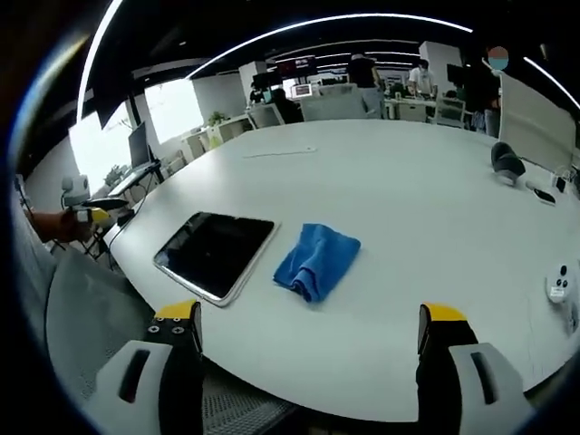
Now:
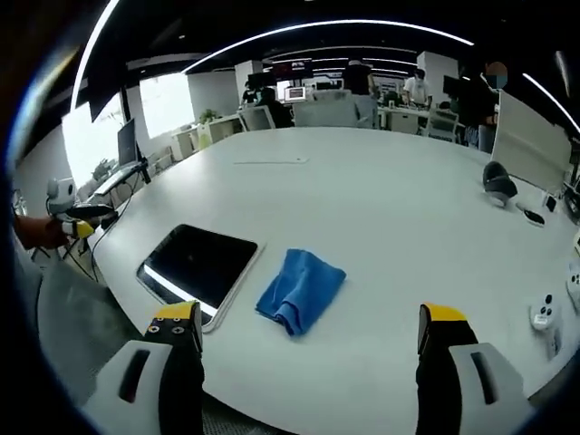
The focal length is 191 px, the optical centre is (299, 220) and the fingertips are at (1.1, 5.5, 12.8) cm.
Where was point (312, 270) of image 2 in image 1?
[328, 240]
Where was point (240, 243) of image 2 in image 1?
[256, 223]
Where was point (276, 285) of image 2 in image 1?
[293, 257]
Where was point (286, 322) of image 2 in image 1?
[304, 287]
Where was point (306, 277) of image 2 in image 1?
[322, 247]
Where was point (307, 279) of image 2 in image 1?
[323, 249]
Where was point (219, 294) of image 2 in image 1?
[236, 272]
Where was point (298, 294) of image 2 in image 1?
[315, 260]
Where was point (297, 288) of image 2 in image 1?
[314, 255]
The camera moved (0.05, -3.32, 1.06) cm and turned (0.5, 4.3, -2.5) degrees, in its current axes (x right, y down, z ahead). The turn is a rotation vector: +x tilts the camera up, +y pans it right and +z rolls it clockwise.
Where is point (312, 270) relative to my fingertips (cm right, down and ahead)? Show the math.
Match in image 1: (328, 240)
Lens distortion: small
Without the rotation = (328, 240) rotated by (-0.5, -4.3, 2.5) degrees = (313, 242)
Parallax in y = 242 − 270 = -28 px
Pixels from centre = 242 − 220 = 22 px
Depth = (focal length × move down − pixels from centre × move ahead) / parallax = (191 × (-3.32) − 22 × 1.06) / (-28) = (-634.12 − 23.32) / (-28) = -657.44 / (-28) = 23.5 cm
Right of the camera = (x − centre x) × depth / focal length = (312 − 299) × 23.5 / 191 = 1.6 cm
Down from the camera = (y − centre y) × depth / focal length = (270 − 220) × 23.5 / 191 = 6.2 cm
From the fingertips = (right, down, depth) − fingertips = (1.6, 6.2, 23.5) − (1.1, 5.5, 12.8) = (0.5, 0.7, 10.7) cm
Would closing now pinch that exact spot? no
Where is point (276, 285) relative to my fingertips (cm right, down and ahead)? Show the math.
Match in image 1: (293, 257)
Lens distortion: too large to triangulate
Depth by eye ≈ 21.9 cm
Right of the camera ≈ -2.8 cm
Down from the camera ≈ 7.8 cm
From the fingertips = (right, down, depth) − fingertips = (-2.8, 7.8, 21.9) − (1.1, 5.5, 12.8) = (-3.9, 2.3, 9.1) cm
Would closing now pinch that exact spot? no
